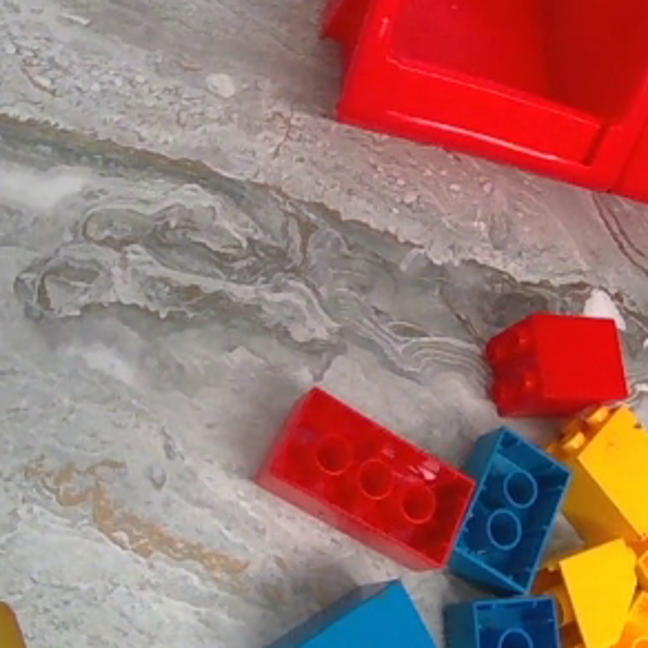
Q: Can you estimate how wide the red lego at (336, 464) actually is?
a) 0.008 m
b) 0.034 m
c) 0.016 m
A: b)
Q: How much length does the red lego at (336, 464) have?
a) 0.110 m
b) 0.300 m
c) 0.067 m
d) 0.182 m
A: c)
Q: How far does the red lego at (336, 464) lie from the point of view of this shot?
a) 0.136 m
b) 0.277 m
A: b)
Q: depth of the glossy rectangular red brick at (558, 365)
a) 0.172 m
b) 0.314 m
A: b)
